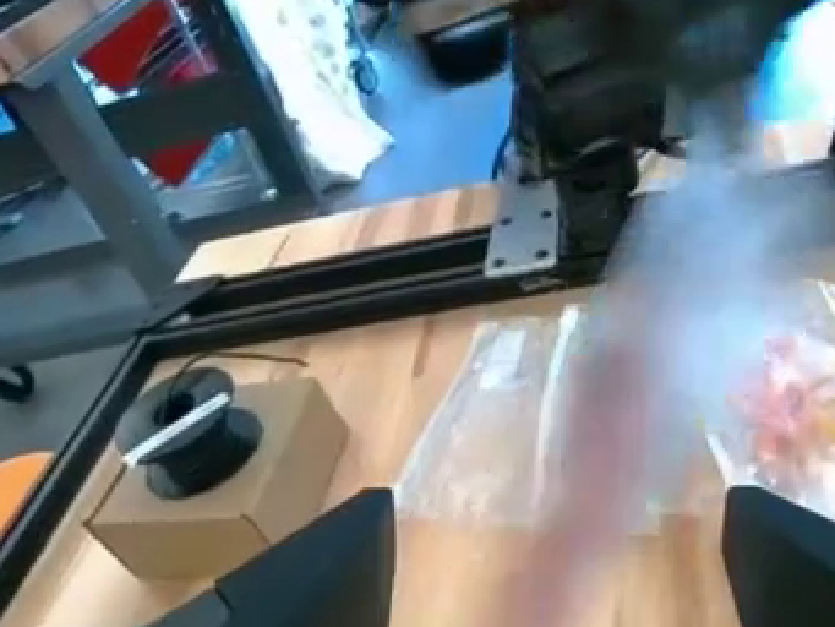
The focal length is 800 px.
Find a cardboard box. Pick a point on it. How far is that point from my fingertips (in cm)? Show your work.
Where the fingertips would meet: pixel (568, 529), depth: about 11.0 cm
Cardboard box: pixel (187, 540), depth: about 41.3 cm
Ahead = object depth - fingertip depth = 41.3 - 11.0 = 30.3 cm
Right of the fingertips: about -17.1 cm
Down from the fingertips: about 5.9 cm
Distance = sqrt(ahead^2 + right^2 + down^2) = sqrt(30.3^2 + (-17.1)^2 + 5.9^2) = 35.3 cm
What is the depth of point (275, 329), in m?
0.600
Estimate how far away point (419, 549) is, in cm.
41.0
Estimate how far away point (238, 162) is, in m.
2.557
